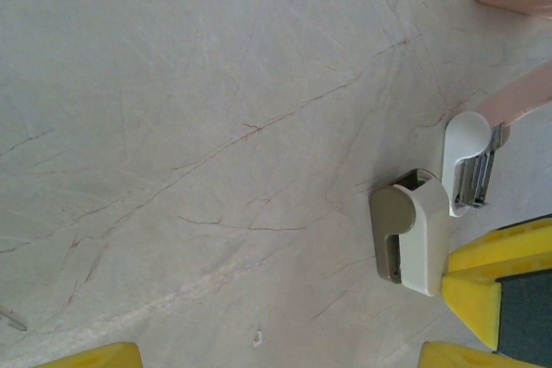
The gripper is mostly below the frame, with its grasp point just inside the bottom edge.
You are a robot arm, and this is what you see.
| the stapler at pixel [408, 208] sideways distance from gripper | 6 centimetres right |
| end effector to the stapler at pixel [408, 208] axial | 9 centimetres |
